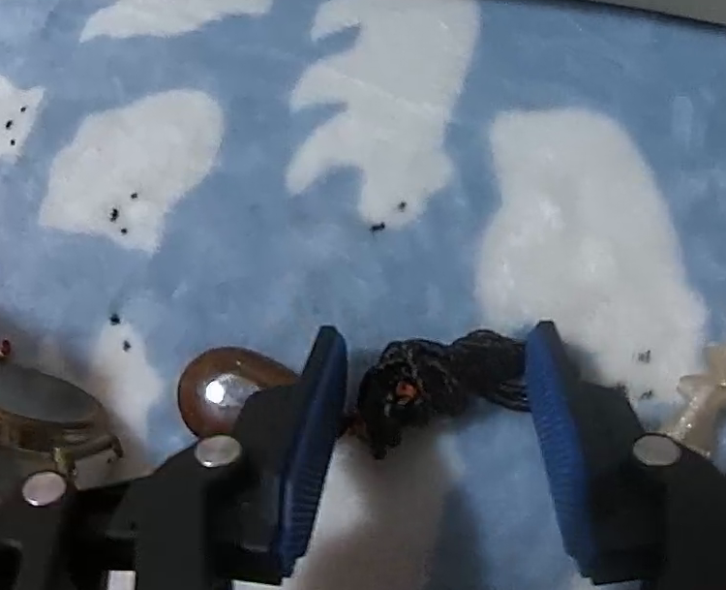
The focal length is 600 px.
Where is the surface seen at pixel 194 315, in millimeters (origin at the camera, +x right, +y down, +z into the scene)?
(-43, 6, 147)

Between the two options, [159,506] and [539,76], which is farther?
[539,76]

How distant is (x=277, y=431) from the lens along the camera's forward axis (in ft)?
0.291

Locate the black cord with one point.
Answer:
[441,372]

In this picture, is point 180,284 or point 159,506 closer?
point 159,506

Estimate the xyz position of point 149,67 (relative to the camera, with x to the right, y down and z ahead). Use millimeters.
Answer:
(-70, -69, 172)

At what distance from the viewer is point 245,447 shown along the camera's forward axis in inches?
3.40

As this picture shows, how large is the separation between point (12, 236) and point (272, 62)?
0.100 m

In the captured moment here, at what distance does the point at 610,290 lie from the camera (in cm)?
13.0

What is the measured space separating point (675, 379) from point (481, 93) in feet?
0.290

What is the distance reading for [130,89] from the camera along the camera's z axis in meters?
0.171

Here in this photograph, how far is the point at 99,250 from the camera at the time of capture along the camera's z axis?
157 millimetres

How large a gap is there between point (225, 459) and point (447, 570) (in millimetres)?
67

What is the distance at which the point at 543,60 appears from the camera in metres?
0.149

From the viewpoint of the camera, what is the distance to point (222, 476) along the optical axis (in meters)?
0.077

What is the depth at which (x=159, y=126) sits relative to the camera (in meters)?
0.165

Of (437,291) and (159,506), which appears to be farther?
(437,291)

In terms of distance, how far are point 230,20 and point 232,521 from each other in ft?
0.502
